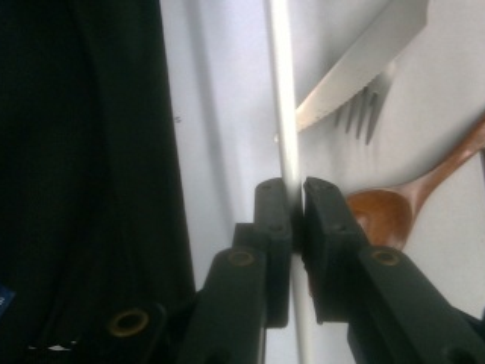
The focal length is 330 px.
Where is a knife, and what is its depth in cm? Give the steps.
Location: (397, 25)
Edge pixels: (347, 50), (374, 76)
Size in pixels = √((374 - 347)² + (76 - 50)²) = 37 px
Physical size ≈ 1.7 cm
Depth = focal length × physical size / size in pixels = 330 × 1.7 / 37 = 15.2 cm
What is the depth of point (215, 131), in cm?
16.2
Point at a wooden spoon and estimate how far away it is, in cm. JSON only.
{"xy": [384, 208], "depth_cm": 15.5}
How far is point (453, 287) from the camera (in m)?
0.175
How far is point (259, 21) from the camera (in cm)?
16.5
